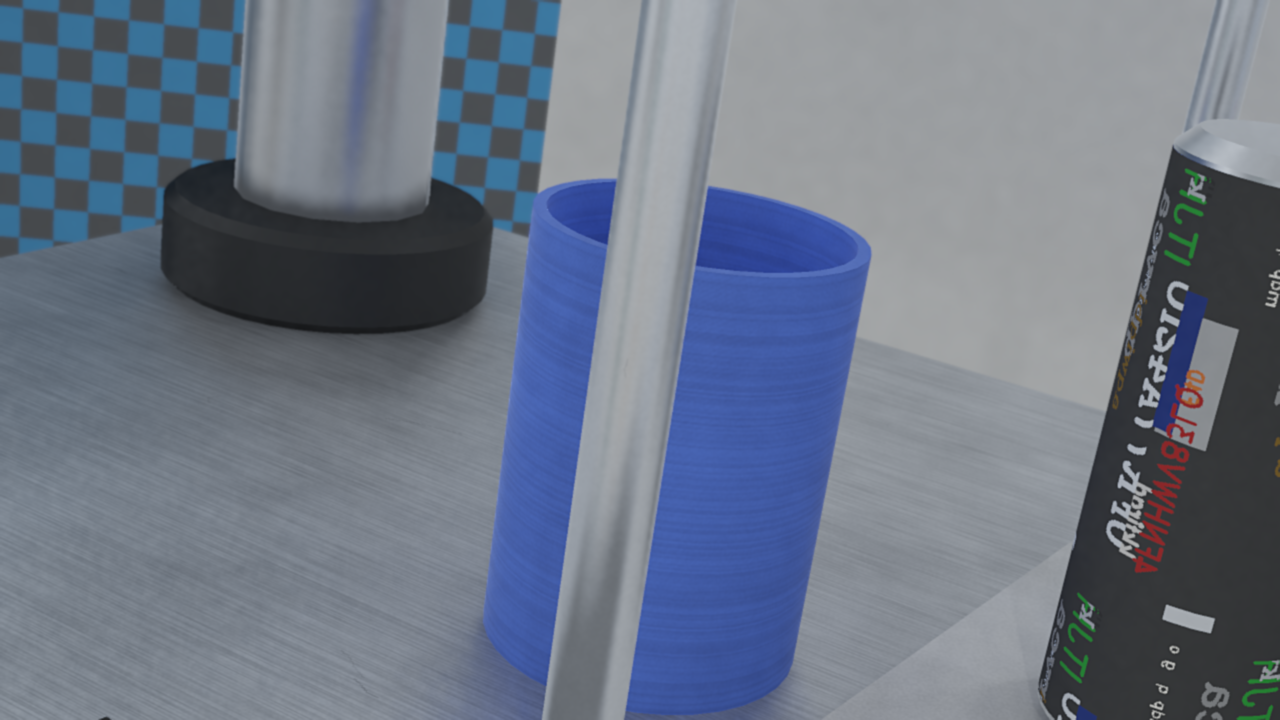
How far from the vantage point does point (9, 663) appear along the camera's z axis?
362 mm

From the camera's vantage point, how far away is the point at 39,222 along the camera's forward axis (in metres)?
2.48

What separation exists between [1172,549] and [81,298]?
399 mm

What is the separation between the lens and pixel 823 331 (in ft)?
1.18

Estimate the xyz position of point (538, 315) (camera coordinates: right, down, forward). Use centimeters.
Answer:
(-2.2, -1.0, 36.8)

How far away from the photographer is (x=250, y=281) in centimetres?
57.8

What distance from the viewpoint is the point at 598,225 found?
0.41m

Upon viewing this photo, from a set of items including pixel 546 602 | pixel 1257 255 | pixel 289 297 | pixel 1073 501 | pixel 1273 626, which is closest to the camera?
pixel 1257 255

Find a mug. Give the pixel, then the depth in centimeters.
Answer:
(718,445), 35.8 centimeters

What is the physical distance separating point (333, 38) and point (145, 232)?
0.14m

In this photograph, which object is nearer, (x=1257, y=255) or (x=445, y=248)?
(x=1257, y=255)

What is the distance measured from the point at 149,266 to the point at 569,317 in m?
0.32

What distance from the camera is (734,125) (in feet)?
2.89

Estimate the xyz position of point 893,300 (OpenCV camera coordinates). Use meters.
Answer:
(0.131, -0.031, 0.858)

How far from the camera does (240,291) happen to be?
58.0 cm

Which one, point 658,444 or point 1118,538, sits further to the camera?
point 1118,538

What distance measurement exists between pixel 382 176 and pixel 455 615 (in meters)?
0.23

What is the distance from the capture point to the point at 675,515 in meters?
0.36
